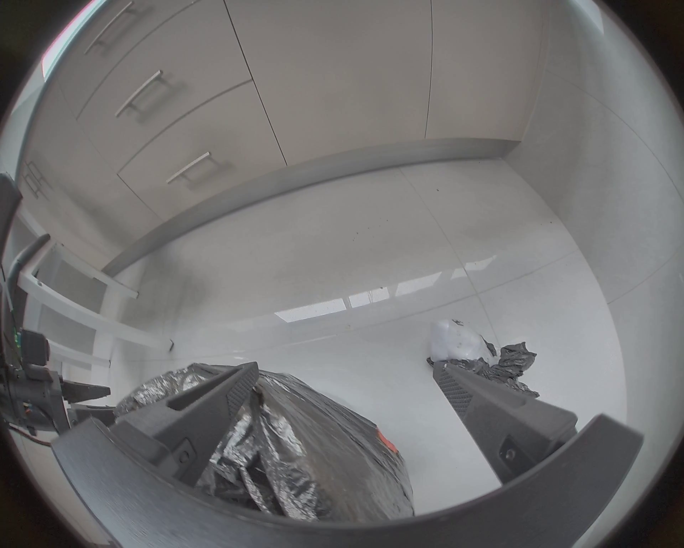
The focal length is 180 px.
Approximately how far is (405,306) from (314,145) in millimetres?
428

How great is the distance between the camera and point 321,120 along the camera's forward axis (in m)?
0.347

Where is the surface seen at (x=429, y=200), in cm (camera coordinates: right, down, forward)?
(23.5, -19.9, 45.1)

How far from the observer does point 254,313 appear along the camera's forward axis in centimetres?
37.3

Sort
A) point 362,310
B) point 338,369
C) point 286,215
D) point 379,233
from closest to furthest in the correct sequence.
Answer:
1. point 338,369
2. point 362,310
3. point 379,233
4. point 286,215

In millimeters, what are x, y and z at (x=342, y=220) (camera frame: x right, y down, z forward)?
(0, -137, 458)

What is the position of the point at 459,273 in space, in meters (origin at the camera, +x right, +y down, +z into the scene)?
(0.245, -0.002, 0.346)

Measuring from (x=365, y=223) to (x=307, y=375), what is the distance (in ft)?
1.160

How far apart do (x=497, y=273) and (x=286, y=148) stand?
569 mm

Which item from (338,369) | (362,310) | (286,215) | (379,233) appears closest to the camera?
(338,369)

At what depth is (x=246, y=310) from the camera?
37.9 centimetres

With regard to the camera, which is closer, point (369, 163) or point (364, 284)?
point (364, 284)

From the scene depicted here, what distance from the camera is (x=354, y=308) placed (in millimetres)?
348

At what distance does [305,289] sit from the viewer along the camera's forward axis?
15.06 inches

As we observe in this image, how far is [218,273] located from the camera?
1.461 feet

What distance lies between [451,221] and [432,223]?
0.053m

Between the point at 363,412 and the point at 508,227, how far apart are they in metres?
0.548

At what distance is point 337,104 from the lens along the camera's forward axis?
319 mm

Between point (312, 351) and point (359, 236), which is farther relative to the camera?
point (359, 236)

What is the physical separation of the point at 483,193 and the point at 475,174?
3.82 inches

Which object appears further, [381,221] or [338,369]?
[381,221]

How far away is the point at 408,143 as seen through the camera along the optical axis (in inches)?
17.66

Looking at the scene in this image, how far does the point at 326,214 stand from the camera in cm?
47.5
